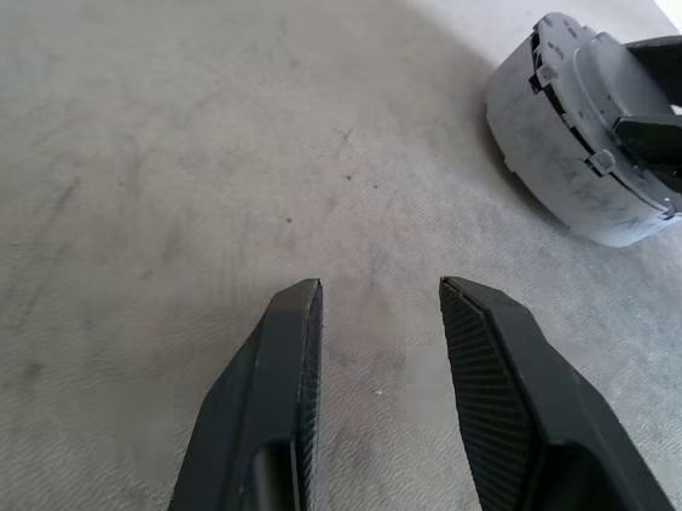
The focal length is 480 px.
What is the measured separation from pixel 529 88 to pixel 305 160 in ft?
0.296

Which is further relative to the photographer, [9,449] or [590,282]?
[590,282]

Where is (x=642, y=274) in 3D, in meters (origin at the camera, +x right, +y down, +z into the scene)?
(0.127, 0.008, 0.202)

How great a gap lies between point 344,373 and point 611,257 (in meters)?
0.143

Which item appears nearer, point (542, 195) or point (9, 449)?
point (9, 449)

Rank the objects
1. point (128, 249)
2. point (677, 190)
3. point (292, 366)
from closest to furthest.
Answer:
point (292, 366) < point (128, 249) < point (677, 190)

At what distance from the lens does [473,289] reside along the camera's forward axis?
0.285 ft

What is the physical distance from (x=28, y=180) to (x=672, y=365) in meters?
0.213

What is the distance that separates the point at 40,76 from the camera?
0.105 metres

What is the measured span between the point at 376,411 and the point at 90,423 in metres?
0.057

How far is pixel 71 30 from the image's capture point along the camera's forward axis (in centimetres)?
11.6

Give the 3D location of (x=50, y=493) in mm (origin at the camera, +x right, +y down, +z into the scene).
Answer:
(-45, 37, 72)

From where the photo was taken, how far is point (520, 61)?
178 mm

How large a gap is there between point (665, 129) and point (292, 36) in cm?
12.3

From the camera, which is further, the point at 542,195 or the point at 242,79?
the point at 542,195

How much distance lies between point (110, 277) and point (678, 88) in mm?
223

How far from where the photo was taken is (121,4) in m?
0.128

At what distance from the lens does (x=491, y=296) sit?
0.083 m

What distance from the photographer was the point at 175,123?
4.63 inches

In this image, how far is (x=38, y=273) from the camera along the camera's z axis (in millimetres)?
86

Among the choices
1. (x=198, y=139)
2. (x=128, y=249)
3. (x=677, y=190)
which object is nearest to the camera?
(x=128, y=249)

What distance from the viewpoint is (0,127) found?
9.5cm

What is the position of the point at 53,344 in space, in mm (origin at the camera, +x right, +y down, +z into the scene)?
(-50, 16, 82)
